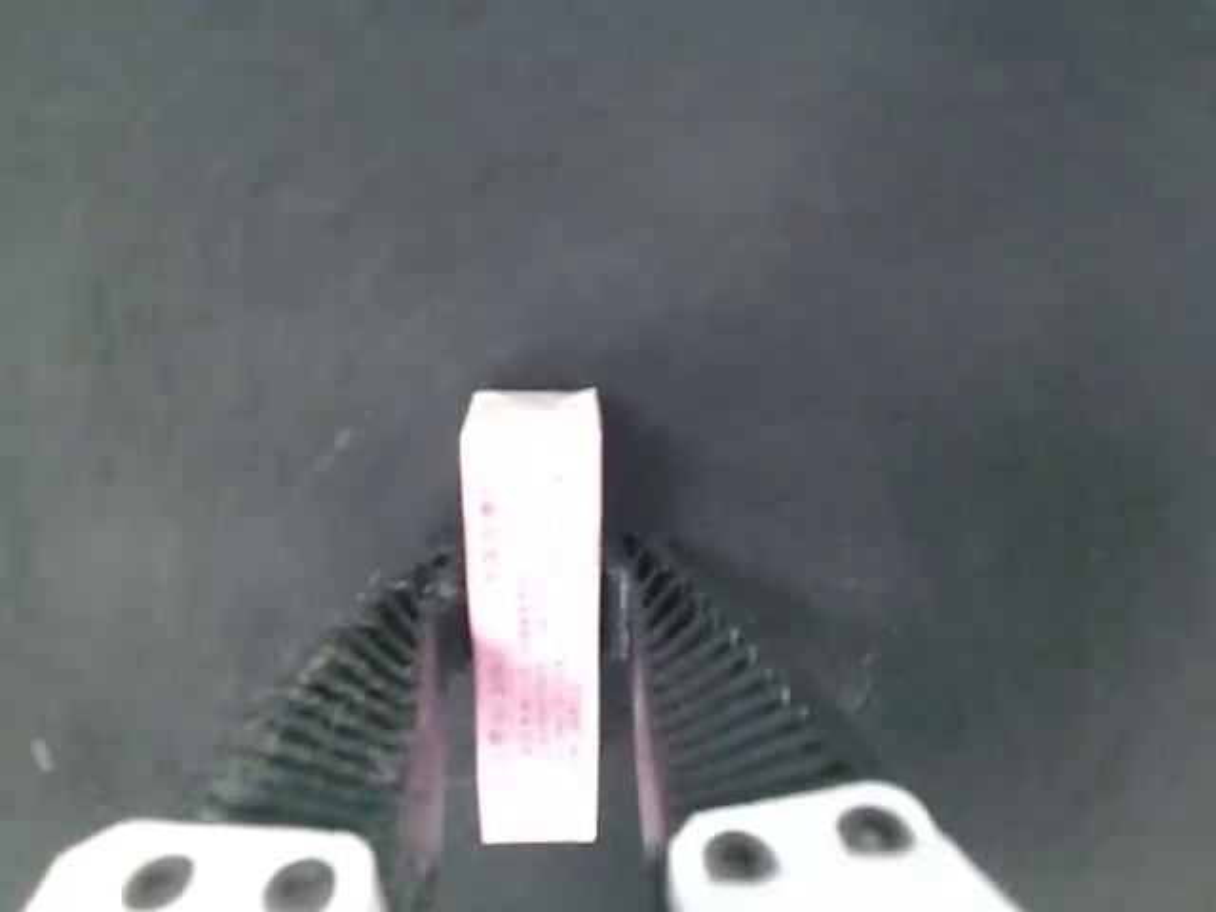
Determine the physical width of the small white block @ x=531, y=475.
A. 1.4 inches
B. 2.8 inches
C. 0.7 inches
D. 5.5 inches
C
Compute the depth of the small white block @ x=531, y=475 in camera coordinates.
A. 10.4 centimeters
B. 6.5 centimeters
A
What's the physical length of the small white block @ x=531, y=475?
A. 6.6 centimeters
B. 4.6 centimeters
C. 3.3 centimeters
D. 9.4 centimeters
A
